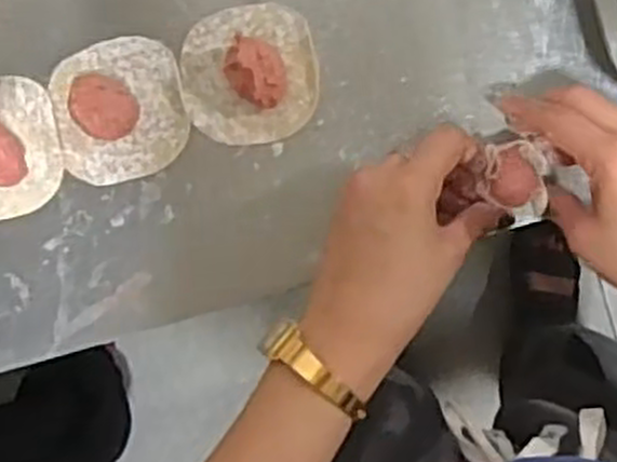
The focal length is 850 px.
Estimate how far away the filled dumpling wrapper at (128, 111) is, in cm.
47.2
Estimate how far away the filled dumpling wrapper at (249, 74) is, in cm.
47.2
